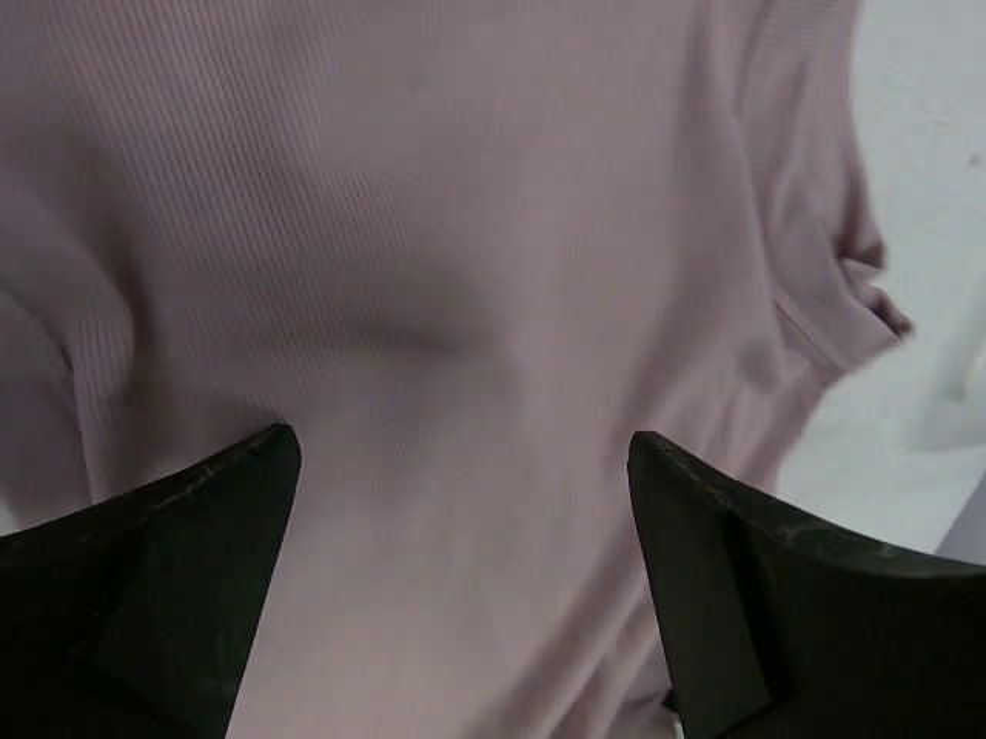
<question>Is the pink cloth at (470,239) on the gripper's line, within 4.3 cm? Return a boolean.</question>
<answer>True</answer>
<question>By how much should the gripper move forward to bring its tips level with the pink cloth in centimetres?</question>
<answer>Roughly 5 cm</answer>
